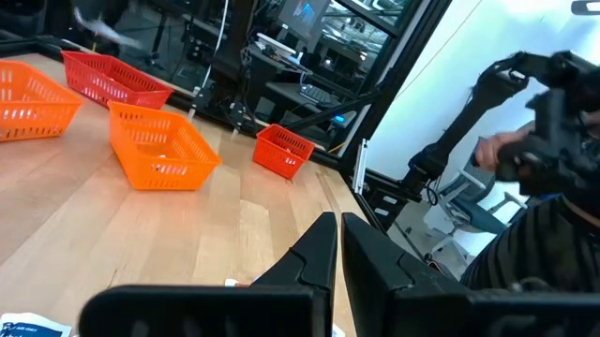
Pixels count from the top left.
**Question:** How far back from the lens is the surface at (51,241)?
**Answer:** 10.5 in

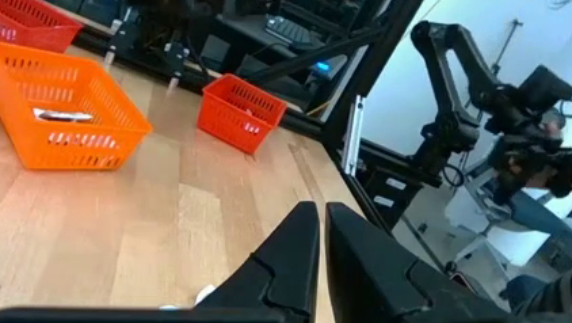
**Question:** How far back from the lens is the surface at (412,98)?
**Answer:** 119.8 in

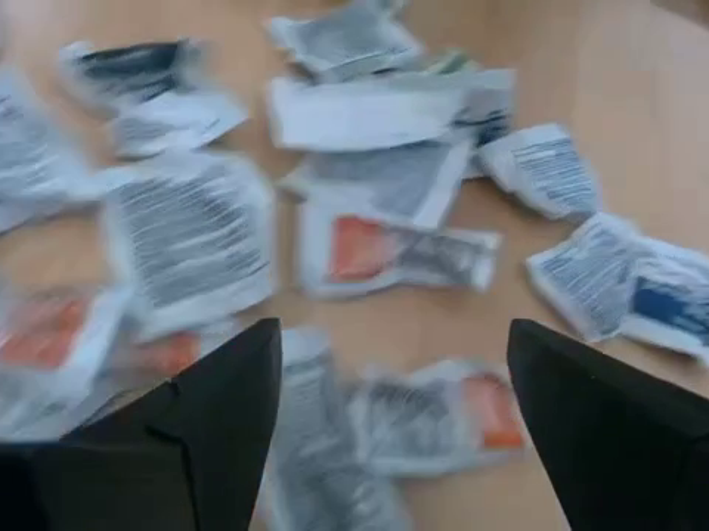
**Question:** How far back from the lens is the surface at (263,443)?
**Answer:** 3.7 in

